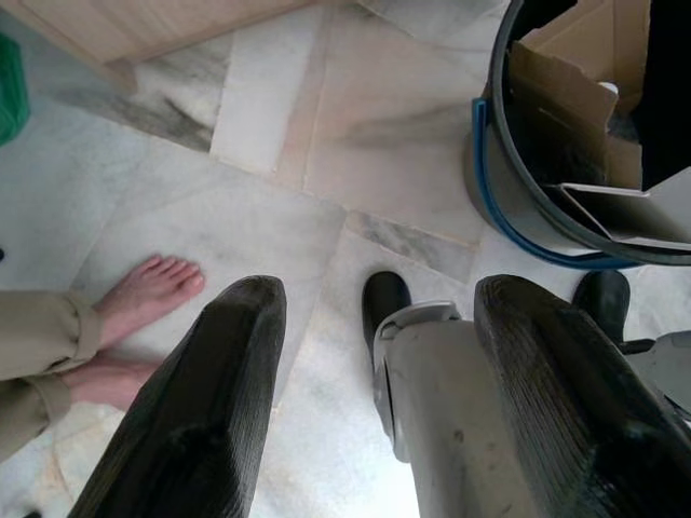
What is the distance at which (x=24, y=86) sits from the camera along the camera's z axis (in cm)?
71.6

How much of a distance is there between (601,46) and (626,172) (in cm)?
15.1

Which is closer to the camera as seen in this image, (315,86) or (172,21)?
(172,21)

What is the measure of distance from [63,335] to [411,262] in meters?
0.458

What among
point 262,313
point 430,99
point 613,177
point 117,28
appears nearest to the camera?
point 262,313

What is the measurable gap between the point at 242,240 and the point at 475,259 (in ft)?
1.159

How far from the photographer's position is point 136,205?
2.273ft

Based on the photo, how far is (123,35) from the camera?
0.559 metres

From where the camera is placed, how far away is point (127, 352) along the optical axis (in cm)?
67.3

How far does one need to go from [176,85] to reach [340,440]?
23.85 inches

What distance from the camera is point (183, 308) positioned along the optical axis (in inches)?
26.55

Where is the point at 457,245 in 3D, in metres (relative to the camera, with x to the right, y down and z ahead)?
(0.160, -0.015, 0.648)

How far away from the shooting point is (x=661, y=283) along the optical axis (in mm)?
628

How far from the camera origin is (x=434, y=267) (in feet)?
2.126

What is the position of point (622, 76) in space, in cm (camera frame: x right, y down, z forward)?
(30.7, -20.2, 48.9)

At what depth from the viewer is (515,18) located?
379 millimetres

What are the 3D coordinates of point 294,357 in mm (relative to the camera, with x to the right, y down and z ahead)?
(-82, 153, 654)

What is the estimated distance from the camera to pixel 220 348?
0.219 feet

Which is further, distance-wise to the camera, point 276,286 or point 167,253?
point 167,253

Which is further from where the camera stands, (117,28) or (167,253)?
(167,253)

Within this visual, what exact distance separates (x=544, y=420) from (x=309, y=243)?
0.605 meters

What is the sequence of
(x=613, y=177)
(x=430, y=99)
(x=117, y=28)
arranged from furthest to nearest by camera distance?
(x=430, y=99) > (x=117, y=28) > (x=613, y=177)

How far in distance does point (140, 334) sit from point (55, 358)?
0.163 meters
